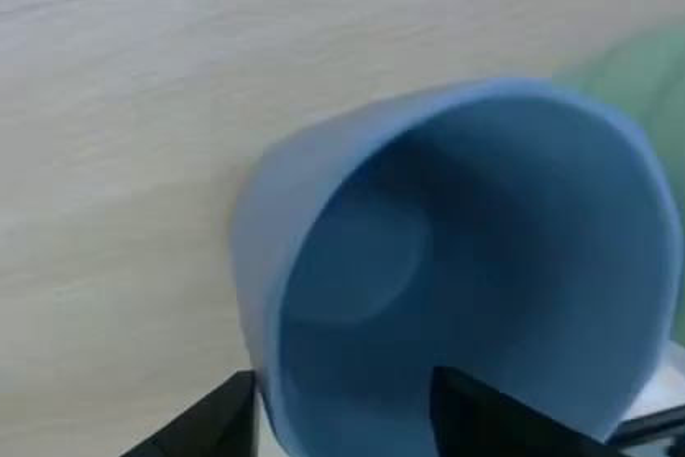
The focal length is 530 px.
Sideways move to line up with the blue-grey mug, please. Use cm. -> My estimate is 2.9 centimetres right.
How far to go forward till I'm level with the blue-grey mug (cm)? -> Something like 9.3 centimetres.
